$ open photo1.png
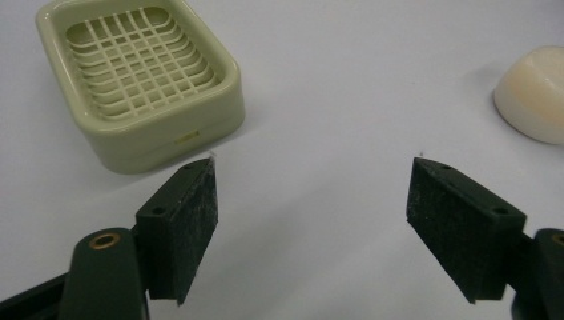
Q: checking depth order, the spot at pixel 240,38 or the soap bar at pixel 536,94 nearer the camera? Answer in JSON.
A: {"answer": "soap bar at pixel 536,94"}
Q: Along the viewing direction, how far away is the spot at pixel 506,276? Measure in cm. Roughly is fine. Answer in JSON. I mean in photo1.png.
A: {"answer_cm": 7}
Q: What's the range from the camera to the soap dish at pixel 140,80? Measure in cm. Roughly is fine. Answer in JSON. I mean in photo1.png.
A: {"answer_cm": 17}
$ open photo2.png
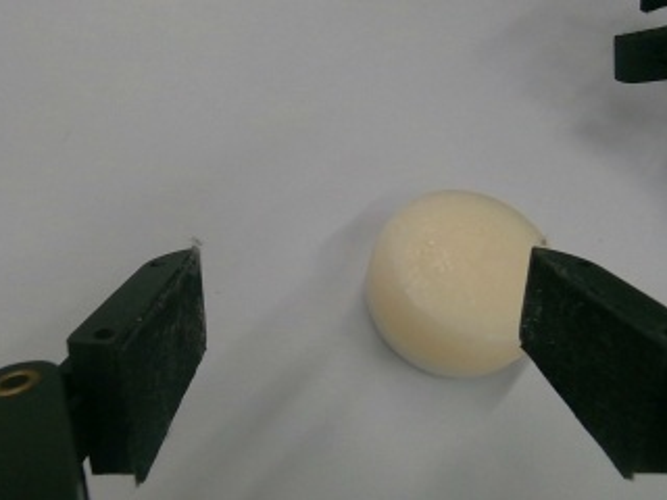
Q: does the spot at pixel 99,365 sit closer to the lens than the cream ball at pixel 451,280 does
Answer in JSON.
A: {"answer": true}
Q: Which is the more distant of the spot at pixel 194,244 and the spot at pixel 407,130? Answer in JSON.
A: {"answer": "spot at pixel 407,130"}
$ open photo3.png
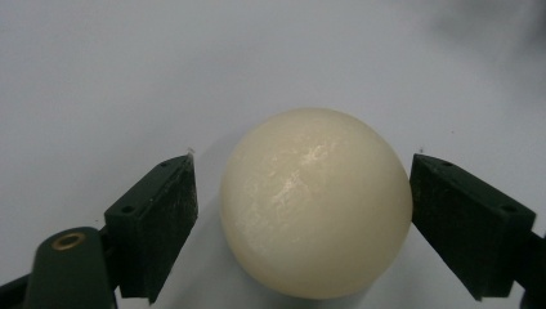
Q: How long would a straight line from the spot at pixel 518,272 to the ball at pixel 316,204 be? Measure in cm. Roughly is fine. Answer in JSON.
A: {"answer_cm": 5}
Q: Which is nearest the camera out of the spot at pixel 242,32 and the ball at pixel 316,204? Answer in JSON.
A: {"answer": "ball at pixel 316,204"}
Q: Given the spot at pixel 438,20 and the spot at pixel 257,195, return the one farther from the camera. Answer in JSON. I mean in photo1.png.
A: {"answer": "spot at pixel 438,20"}
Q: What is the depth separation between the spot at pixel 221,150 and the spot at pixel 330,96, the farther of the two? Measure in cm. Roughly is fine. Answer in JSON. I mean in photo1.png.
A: {"answer_cm": 3}
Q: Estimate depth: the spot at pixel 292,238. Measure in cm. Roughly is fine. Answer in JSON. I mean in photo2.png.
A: {"answer_cm": 19}
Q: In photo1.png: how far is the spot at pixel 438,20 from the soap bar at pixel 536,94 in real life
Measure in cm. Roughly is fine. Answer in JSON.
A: {"answer_cm": 13}
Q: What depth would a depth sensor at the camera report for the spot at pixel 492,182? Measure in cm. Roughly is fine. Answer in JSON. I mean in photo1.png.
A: {"answer_cm": 17}
